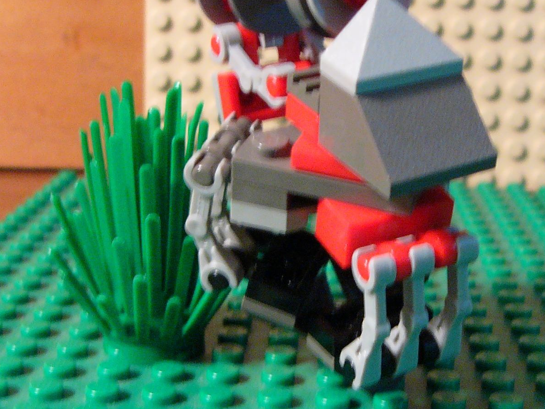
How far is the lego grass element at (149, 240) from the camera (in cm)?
16.5
